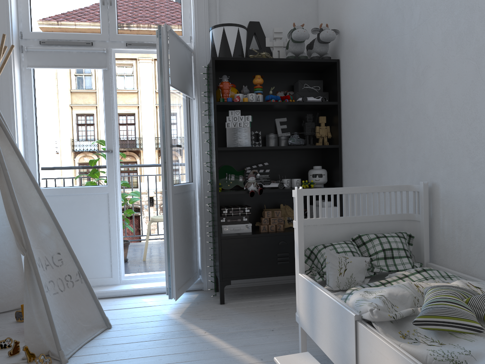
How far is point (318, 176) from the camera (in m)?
3.072
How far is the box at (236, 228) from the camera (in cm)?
306.5
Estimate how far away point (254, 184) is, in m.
2.833
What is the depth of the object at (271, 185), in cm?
303.3
